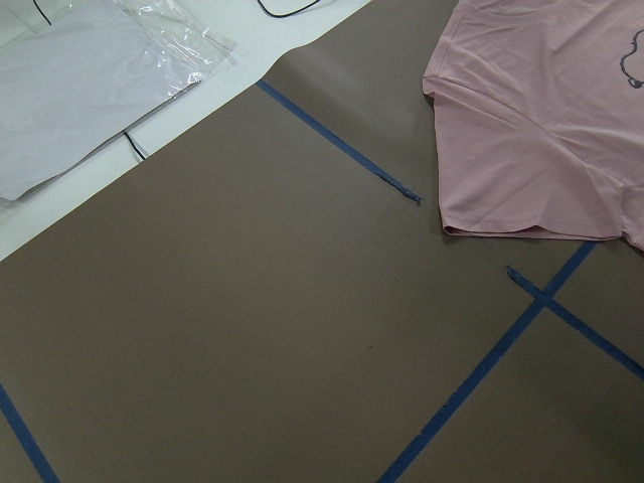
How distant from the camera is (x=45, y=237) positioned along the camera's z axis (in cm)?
47.9

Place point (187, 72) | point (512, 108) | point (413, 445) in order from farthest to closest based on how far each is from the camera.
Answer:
point (187, 72) → point (512, 108) → point (413, 445)

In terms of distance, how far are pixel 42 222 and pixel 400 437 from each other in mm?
524

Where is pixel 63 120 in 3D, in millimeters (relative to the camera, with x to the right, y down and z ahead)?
(-383, -184, 691)

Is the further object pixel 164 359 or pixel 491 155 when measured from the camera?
pixel 491 155

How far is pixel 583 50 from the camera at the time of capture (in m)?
0.569

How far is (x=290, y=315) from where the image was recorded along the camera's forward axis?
1.405 ft

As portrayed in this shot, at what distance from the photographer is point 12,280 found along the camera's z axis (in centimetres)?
45.8

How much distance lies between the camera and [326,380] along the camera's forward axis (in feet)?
1.310

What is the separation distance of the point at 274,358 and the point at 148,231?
0.617ft

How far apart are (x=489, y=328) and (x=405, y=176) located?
0.581ft

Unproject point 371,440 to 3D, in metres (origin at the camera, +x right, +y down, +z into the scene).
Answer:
(0.040, 0.158, 0.376)

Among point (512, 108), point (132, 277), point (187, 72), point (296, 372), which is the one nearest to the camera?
point (296, 372)

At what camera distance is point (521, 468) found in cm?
36.1

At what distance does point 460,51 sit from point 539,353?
374 millimetres

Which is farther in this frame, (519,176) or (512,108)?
(512,108)

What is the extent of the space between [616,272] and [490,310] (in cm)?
12.6

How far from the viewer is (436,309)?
1.392 ft

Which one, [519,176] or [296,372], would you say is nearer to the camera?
[296,372]

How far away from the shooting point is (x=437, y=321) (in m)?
0.419

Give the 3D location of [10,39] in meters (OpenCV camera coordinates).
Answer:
(-0.524, -0.344, 0.781)

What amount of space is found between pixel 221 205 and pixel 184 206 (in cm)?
3.9

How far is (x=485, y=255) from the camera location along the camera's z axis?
44.7 centimetres
